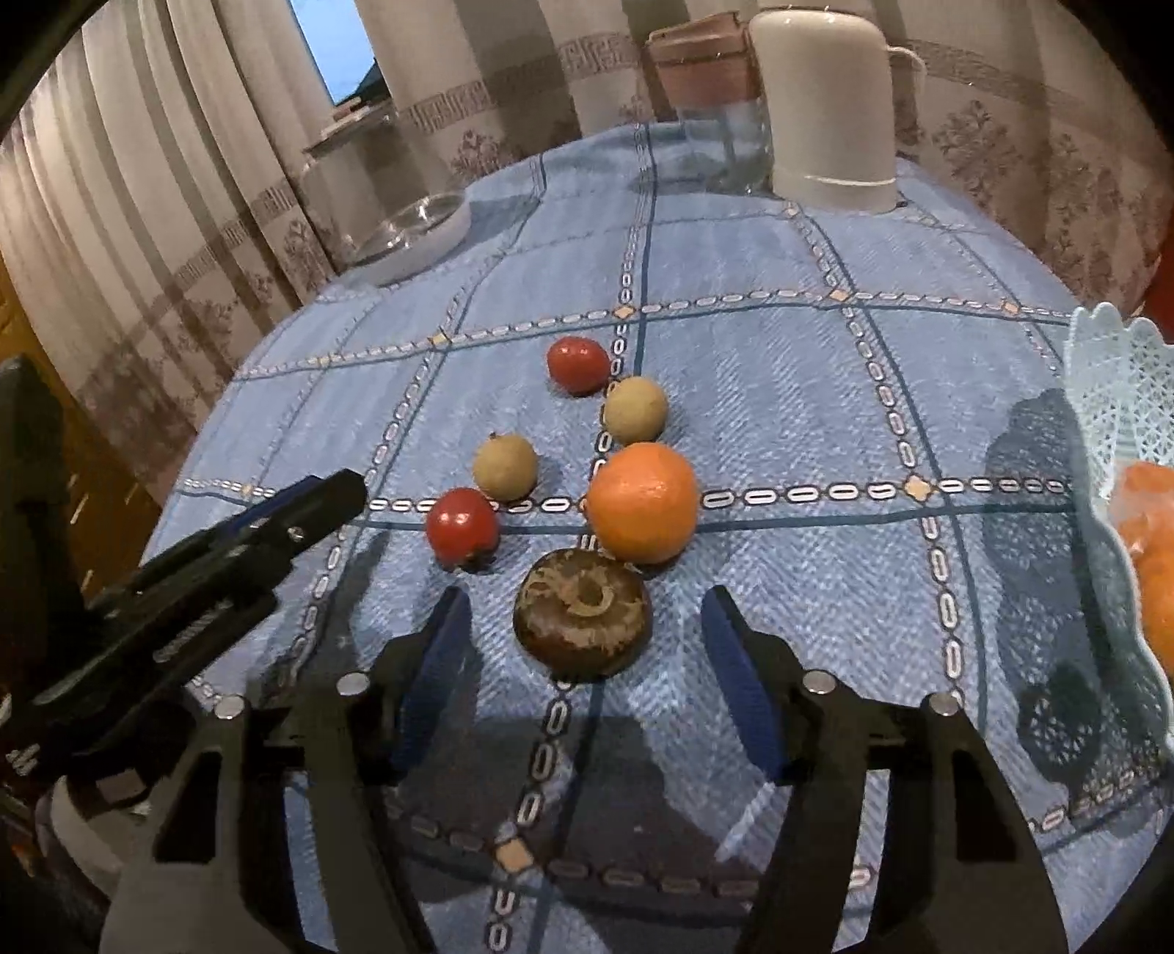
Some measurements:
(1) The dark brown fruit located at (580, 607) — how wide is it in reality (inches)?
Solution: About 1.6in.
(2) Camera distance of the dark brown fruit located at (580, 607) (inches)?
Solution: About 4.9in.
